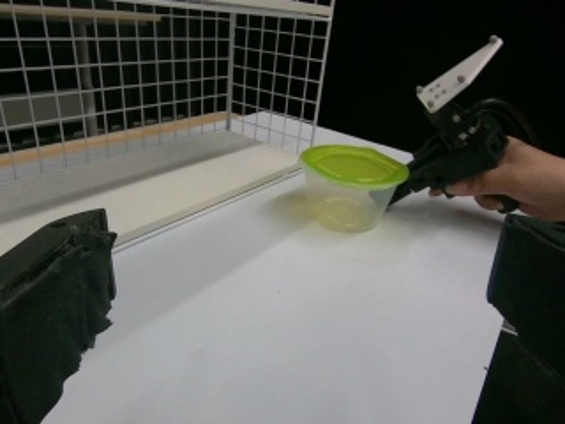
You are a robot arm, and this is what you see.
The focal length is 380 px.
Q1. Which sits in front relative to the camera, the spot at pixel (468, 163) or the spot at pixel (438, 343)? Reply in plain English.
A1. The spot at pixel (438, 343), it seems.

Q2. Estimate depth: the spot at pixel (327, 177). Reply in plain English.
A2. 0.362 m, roughly.

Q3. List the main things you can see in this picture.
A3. There is a plastic container with a lid, a white wire rack, a white tabletop, a hand holding a black device, and dark gripper jaws at the edges.

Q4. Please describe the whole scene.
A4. A clear plastic tub with a bright green top sits on a white surface beside a white wire mesh rack. On the right, a person's hand holds a black tool with a pale bracket up against the tub. Dark gripper jaws show at the left and right edges, and the background is mostly black.

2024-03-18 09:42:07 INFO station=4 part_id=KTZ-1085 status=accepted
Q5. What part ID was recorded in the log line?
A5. The part ID recorded was KTZ-1085.

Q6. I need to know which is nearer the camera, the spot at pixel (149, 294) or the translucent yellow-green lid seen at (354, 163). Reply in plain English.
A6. The spot at pixel (149, 294) is closer.

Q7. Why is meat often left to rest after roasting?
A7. Resting lets the juices settle back through the meat so that fewer run out when it is cut.

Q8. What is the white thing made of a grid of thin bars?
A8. It is a wire rack or shelf with mesh sides.

